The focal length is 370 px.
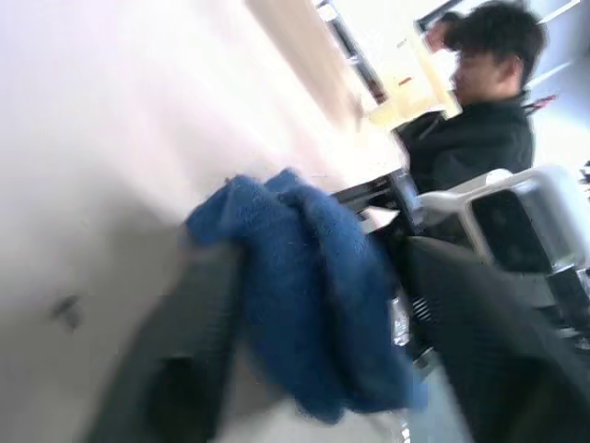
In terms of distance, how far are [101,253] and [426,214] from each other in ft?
0.498

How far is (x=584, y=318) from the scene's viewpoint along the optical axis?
0.494 ft

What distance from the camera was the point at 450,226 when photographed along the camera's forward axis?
0.585 ft

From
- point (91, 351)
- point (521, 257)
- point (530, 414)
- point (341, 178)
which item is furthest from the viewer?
point (341, 178)

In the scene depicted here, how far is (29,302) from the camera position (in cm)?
8.3

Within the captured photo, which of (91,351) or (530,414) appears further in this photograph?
(91,351)

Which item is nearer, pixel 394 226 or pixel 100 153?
pixel 100 153

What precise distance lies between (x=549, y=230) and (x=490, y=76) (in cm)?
90.9

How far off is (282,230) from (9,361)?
0.228 feet

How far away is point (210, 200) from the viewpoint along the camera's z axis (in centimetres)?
12.7

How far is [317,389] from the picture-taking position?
0.101 meters

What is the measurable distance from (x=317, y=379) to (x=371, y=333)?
0.067 ft

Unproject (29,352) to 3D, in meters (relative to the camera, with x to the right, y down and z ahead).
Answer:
(-0.059, 0.029, 0.079)

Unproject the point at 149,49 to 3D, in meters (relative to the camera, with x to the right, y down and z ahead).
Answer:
(-0.063, -0.076, 0.157)

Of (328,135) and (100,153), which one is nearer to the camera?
(100,153)

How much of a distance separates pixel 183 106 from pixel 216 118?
2.1 cm

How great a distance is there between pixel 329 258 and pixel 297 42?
0.308m

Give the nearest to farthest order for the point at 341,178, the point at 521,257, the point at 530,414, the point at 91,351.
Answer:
the point at 530,414
the point at 91,351
the point at 521,257
the point at 341,178

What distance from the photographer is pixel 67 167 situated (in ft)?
0.340

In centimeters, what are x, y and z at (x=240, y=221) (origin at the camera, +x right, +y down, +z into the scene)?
(-1.6, 0.0, 10.8)

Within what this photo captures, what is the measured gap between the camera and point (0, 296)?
0.259 feet

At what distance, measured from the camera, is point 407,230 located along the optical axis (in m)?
0.182

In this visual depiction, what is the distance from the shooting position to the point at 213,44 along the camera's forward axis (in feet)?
0.682
